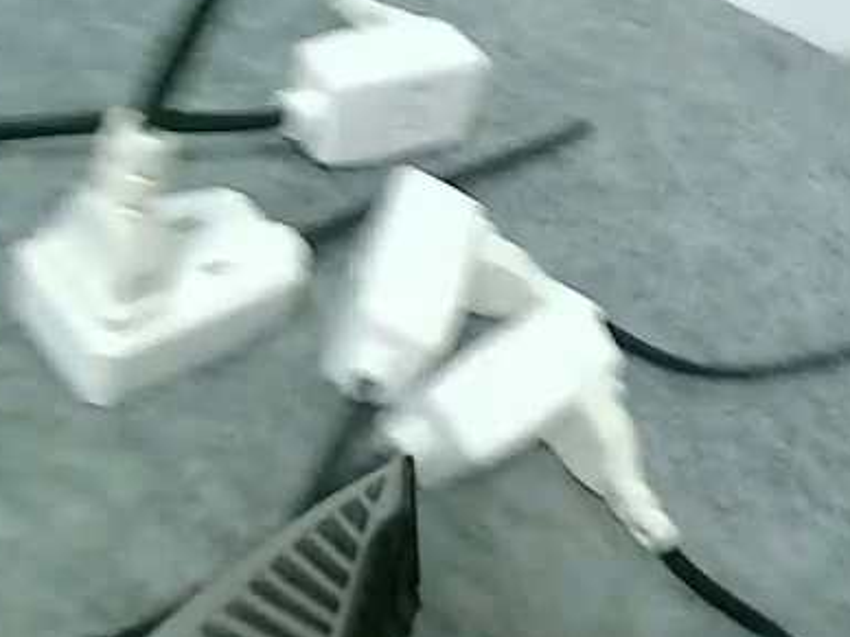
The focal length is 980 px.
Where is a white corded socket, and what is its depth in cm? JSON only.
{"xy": [141, 283], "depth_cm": 17.7}
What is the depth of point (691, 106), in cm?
36.0
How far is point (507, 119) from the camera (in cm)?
30.6
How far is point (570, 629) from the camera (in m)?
0.206
